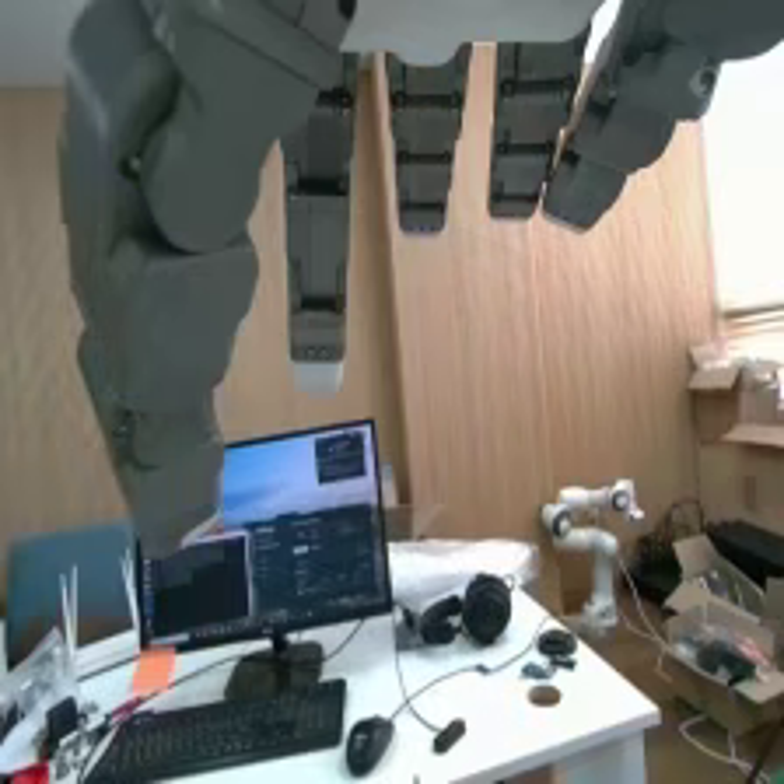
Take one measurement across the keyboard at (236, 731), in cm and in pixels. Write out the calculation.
Physical size ≈ 43.4 cm
Opposite edges: (102, 756), (340, 713)
Apparent size = √((340 - 102)² + (756 - 713)²) = 242 px
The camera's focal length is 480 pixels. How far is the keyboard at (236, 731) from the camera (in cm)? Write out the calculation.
Distance from the camera = focal length × physical size / apparent size = 480 × 43.4 / 242 = 86.1 cm
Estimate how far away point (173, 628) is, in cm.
102.7
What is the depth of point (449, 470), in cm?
264.5
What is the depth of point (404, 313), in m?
2.638
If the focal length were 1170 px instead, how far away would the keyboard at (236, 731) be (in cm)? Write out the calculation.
Distance from the camera = focal length × physical size / apparent size = 1170 × 43.4 / 242 = 209.8 cm
